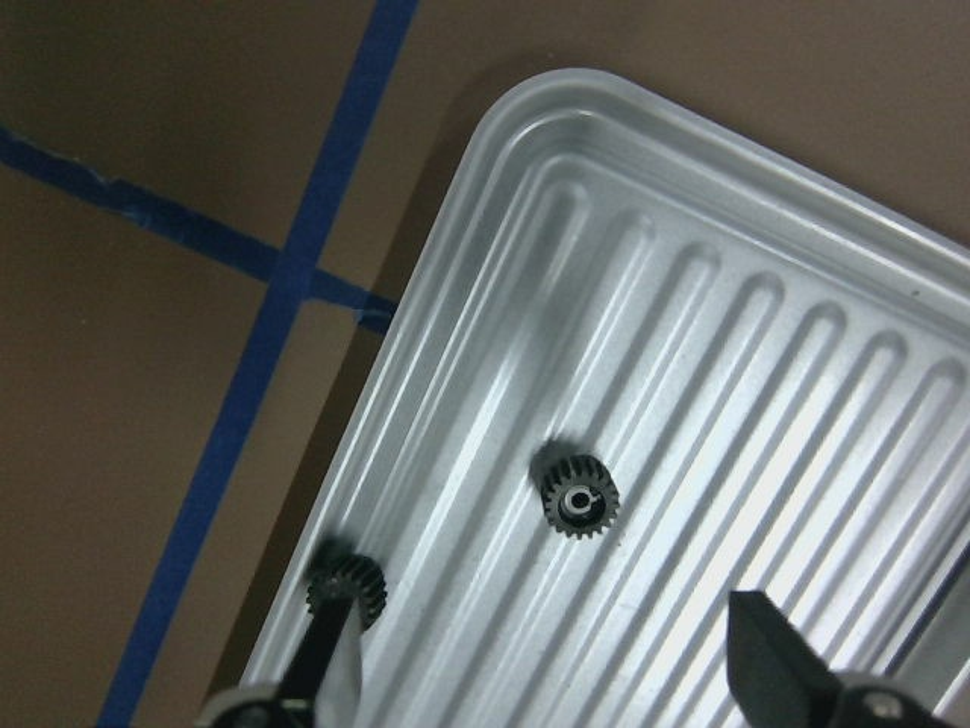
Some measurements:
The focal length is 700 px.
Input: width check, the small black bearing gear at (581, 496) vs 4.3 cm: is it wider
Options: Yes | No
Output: No
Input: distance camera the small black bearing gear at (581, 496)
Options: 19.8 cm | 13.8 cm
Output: 19.8 cm
